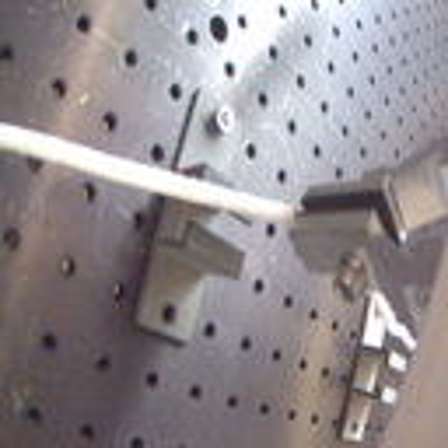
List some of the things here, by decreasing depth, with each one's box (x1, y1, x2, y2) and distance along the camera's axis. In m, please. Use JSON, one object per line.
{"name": "metal screw", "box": [214, 105, 234, 133], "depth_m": 0.178}
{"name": "gray plastic bracket", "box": [136, 91, 245, 343], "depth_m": 0.143}

